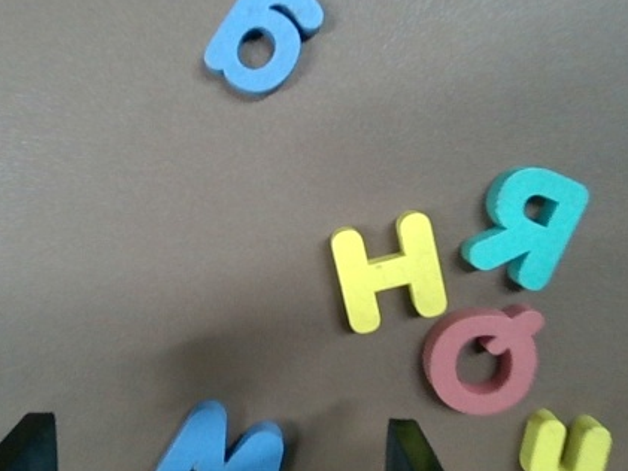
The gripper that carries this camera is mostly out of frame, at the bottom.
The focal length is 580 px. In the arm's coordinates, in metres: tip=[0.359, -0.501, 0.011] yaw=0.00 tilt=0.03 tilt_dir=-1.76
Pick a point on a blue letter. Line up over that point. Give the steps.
Blue letter: at (199, 447)
Going straight down, the gripper lands at: (225, 425)
Gap right in the picture ≈ -0.009 m
Gap up in the picture ≈ -0.007 m
Picture right, in the arm's axes = (cos(yaw), sin(yaw)) = (cos(0.00), sin(0.00)) = (1.000, 0.000)
Picture up, in the arm's axes = (-sin(yaw), cos(yaw)) = (0.000, 1.000)
Move = gap right · picture right + gap up · picture up = -0.009 · (1.000, 0.000) + (-0.007) · (0.000, 1.000) = (-0.009, -0.007) m
Target = tip + move = (0.359, -0.501) + (-0.009, -0.007) = (0.350, -0.508) m
Distance to move = √((-0.009)² + (-0.007)²) = 0.011 m
Lined up before moving (within 0.02 m)? 0.011 < 0.02, so yes
